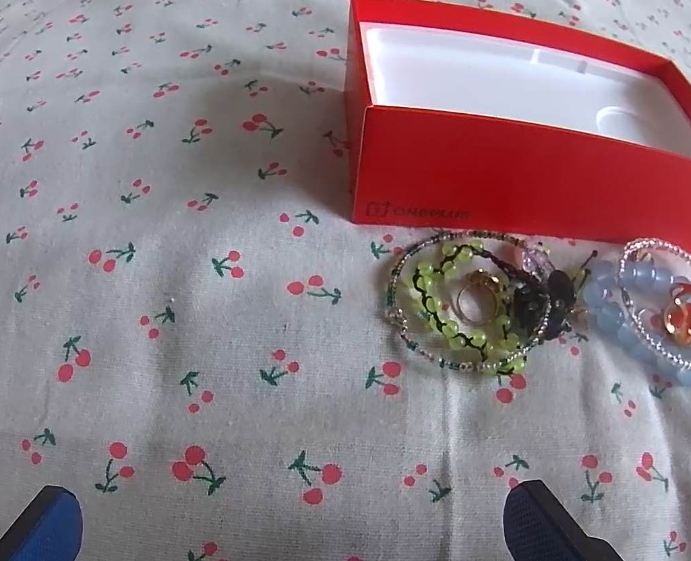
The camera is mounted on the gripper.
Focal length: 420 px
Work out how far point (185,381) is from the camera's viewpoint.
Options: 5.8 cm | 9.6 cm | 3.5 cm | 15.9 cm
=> 15.9 cm
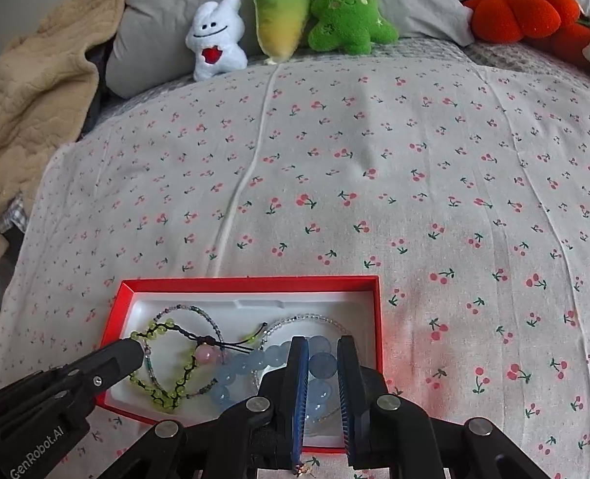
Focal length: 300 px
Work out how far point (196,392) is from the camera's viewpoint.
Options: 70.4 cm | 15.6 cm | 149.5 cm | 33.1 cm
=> 15.6 cm
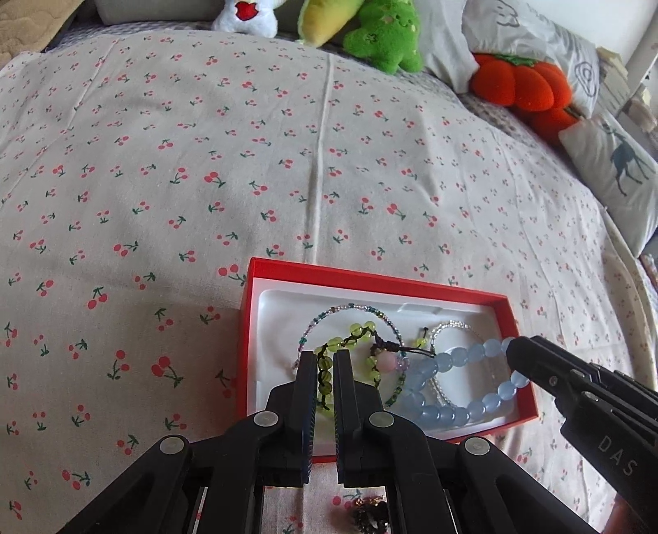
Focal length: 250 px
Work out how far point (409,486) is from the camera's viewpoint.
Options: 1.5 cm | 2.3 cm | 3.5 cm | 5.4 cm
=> 5.4 cm
